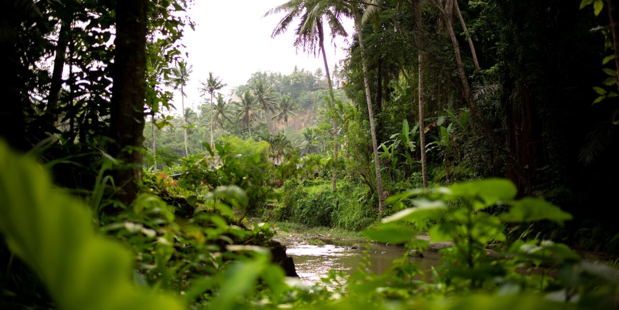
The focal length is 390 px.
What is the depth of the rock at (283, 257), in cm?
333.8
